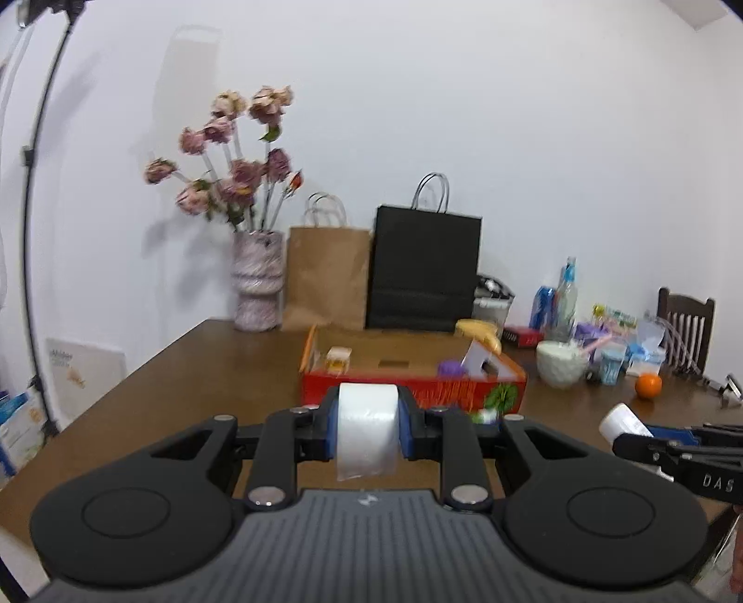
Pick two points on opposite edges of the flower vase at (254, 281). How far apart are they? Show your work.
Physical span ~ 12.3 cm
Opposite edges: (232, 281), (283, 281)
Span in the image = 283 - 232 = 51 px
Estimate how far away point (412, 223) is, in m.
0.791
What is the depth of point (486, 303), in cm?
83.4
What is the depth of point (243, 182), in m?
0.646
